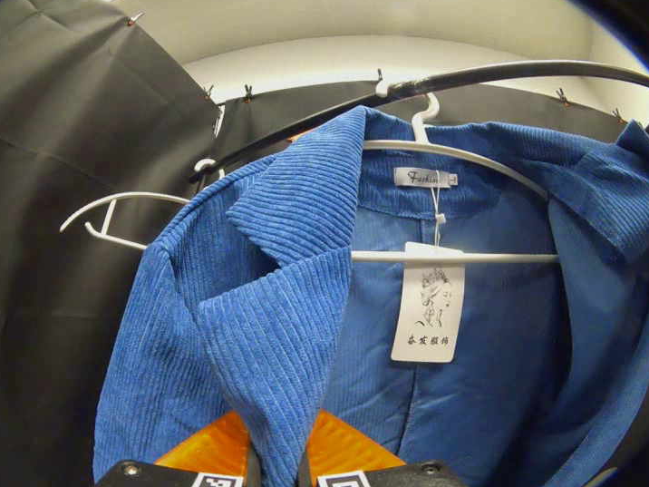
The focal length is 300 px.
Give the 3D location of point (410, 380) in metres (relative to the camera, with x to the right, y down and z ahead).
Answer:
(0.065, 0.109, 0.181)

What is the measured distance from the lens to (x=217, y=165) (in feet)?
1.44

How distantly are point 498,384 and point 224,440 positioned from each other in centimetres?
20.2

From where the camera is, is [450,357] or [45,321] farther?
[45,321]

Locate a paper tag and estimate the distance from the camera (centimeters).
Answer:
(427,304), 19.1 centimeters

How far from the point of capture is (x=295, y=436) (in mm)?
80

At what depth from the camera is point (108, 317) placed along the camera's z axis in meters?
0.57

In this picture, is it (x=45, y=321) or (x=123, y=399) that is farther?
(x=45, y=321)

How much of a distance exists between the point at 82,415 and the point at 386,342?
761 millimetres

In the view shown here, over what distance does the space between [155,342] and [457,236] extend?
21.8 cm

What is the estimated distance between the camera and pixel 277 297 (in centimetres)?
10.5

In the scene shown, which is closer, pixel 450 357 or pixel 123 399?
pixel 123 399

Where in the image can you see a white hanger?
[456, 151]

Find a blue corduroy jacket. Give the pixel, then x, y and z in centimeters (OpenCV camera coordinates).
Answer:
(266,310), at (-2.1, 2.8, 10.2)

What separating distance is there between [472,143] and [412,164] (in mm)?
62

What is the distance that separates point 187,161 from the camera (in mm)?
926

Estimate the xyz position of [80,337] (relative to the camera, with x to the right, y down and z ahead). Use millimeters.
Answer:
(-566, 248, 465)

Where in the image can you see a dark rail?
[519, 74]

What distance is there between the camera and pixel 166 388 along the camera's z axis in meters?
0.12

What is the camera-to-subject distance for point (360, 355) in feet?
0.61

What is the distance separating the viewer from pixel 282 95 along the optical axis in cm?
107.4
